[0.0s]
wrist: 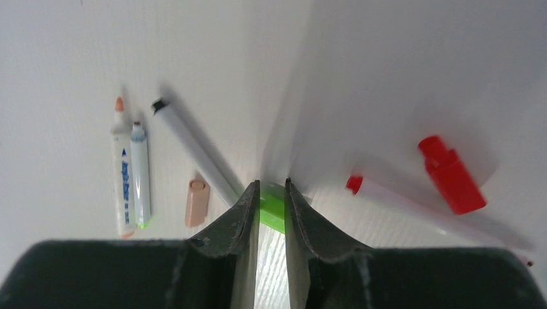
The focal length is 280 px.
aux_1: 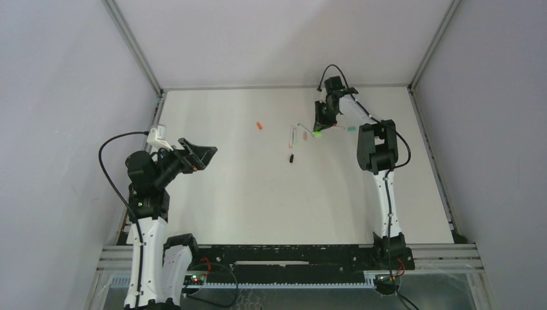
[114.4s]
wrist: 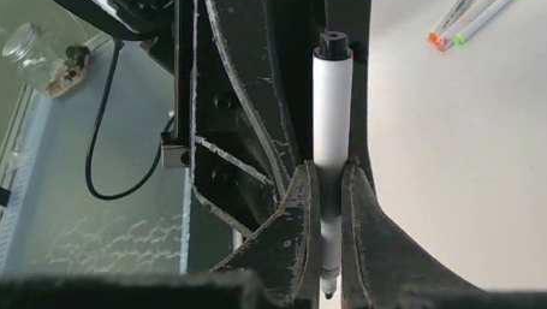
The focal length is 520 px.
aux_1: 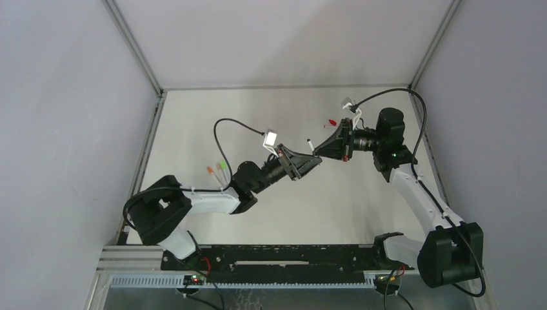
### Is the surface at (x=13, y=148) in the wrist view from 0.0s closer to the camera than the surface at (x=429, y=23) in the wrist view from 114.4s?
yes

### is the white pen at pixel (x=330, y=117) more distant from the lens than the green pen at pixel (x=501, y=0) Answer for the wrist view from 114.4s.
no

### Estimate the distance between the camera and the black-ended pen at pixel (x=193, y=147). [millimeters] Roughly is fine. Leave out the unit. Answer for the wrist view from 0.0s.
157

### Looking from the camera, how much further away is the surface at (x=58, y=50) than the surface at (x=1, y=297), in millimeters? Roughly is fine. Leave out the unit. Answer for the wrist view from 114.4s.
900

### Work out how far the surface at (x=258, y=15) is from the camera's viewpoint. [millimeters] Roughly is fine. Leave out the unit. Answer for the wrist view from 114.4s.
176

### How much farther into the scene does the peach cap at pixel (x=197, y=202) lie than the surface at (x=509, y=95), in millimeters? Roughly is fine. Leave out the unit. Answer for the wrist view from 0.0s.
71

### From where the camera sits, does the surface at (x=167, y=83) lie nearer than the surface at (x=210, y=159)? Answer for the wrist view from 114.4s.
no

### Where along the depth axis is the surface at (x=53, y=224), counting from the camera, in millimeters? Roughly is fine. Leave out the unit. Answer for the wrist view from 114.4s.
767

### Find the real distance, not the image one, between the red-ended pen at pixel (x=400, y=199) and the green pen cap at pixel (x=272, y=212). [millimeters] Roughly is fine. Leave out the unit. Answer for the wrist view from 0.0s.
64

